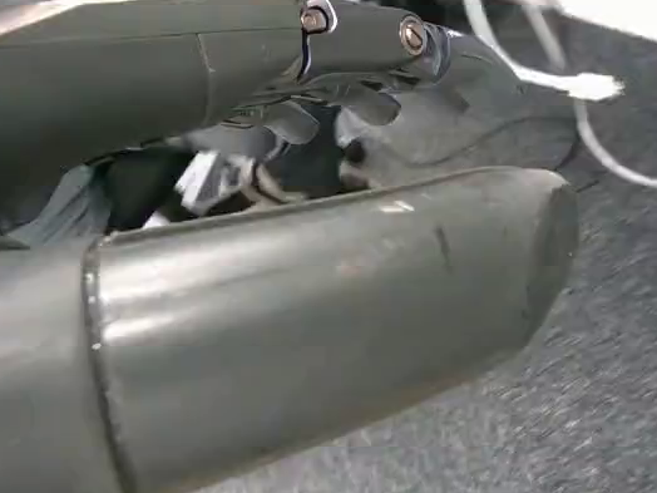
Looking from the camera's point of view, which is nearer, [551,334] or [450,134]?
[551,334]

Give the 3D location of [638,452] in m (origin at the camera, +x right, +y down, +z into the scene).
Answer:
(0.367, 0.244, 0.606)

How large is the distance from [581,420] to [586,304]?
16.3 centimetres

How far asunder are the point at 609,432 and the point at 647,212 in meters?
0.325

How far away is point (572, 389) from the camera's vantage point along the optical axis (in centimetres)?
68.5

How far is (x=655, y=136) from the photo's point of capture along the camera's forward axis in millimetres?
801

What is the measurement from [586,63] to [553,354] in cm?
57.1

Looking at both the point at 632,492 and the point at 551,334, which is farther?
the point at 551,334

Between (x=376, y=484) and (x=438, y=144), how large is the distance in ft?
2.104

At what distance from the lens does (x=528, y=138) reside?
3.115ft

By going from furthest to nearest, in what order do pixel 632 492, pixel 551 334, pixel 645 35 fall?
pixel 645 35 > pixel 551 334 > pixel 632 492

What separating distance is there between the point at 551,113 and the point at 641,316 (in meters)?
0.433

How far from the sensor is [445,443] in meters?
0.752

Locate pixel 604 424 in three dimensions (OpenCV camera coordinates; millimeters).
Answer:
(343, 222, 641)

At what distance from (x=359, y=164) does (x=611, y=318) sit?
0.634m

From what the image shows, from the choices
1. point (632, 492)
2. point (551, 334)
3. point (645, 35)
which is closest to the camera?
point (632, 492)

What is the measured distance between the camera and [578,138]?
88.8 centimetres

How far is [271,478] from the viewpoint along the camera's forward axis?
894mm

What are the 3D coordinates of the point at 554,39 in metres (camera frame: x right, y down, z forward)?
(0.453, -0.415, 1.028)

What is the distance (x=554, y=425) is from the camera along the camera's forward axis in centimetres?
67.6

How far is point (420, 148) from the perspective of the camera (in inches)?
43.22

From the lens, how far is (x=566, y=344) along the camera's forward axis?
2.364 feet
